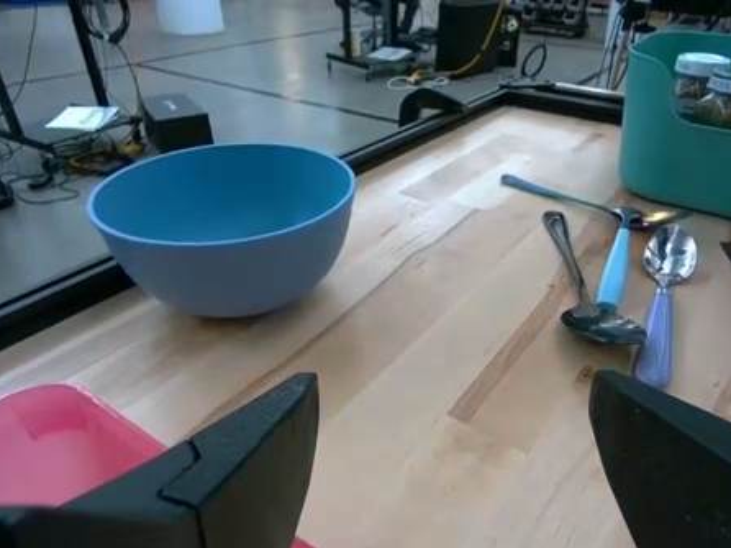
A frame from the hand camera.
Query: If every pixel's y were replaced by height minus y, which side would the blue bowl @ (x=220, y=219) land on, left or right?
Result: left
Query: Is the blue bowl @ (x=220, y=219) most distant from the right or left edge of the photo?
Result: right
